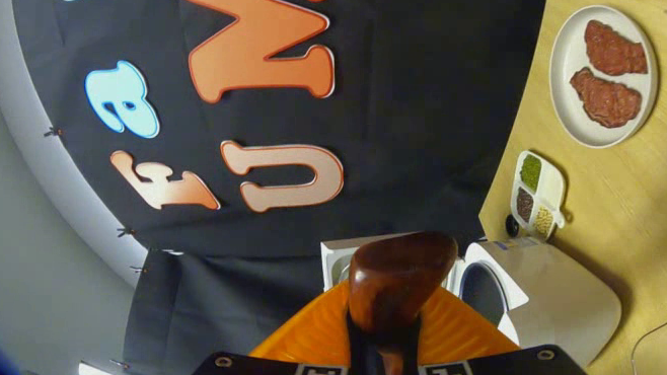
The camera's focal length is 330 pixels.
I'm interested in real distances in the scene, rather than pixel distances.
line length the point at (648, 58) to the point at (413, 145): 592 millimeters
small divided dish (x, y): (538, 196)
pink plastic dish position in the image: not in the image
